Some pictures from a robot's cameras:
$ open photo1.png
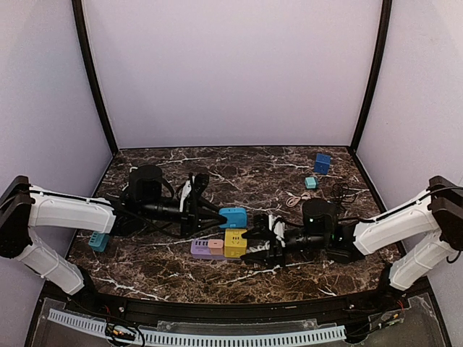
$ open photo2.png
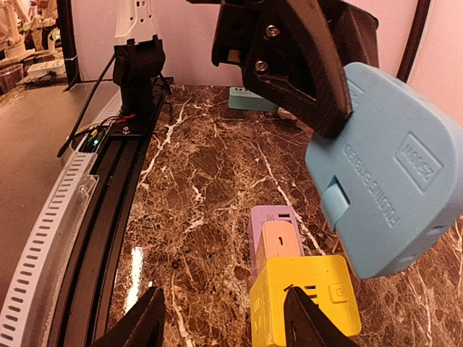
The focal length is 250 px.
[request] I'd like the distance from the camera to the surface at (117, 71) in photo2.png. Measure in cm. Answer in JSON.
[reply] {"estimate_cm": 37.5}
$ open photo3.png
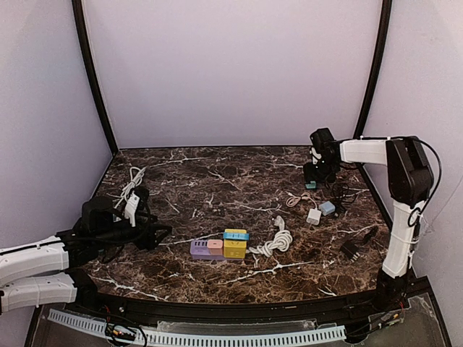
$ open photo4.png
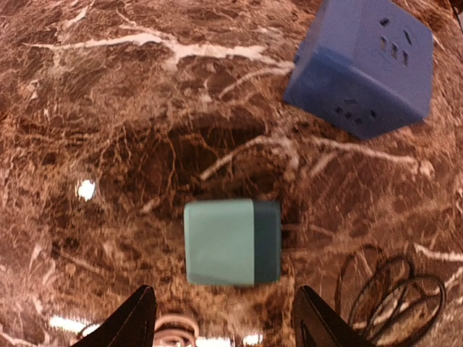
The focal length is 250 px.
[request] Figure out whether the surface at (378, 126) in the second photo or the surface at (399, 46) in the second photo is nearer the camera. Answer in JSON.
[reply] {"estimate": "surface at (378, 126) in the second photo"}
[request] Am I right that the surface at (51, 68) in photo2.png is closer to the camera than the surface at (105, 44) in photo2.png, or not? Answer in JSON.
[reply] {"estimate": false}
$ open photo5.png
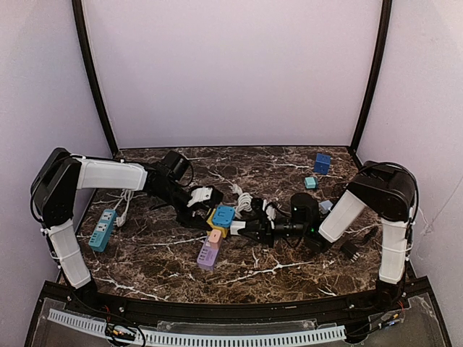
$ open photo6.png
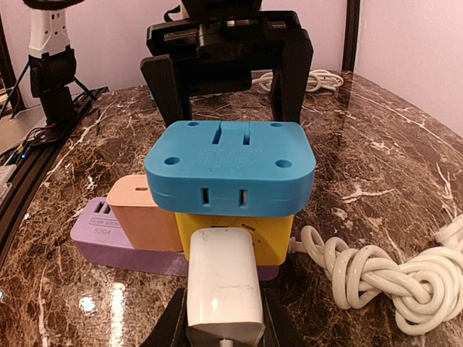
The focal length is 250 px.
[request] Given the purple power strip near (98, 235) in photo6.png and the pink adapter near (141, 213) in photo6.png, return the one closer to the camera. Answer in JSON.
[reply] {"estimate": "pink adapter"}
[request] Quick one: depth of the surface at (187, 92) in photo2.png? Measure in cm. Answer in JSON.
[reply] {"estimate_cm": 56.2}
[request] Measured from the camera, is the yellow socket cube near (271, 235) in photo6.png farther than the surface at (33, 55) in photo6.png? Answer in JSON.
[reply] {"estimate": false}
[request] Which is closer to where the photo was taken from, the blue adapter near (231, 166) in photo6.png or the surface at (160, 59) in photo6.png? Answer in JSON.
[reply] {"estimate": "blue adapter near (231, 166) in photo6.png"}
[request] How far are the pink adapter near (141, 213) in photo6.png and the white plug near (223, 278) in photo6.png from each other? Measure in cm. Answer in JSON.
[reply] {"estimate_cm": 6.9}
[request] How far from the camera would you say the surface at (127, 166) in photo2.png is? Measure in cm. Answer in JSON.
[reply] {"estimate_cm": 34.7}
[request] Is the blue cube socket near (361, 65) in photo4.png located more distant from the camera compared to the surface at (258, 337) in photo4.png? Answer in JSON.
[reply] {"estimate": false}
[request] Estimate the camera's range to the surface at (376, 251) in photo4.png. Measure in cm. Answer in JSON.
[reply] {"estimate_cm": 13.5}
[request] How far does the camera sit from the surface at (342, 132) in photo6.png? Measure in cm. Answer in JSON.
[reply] {"estimate_cm": 32.9}
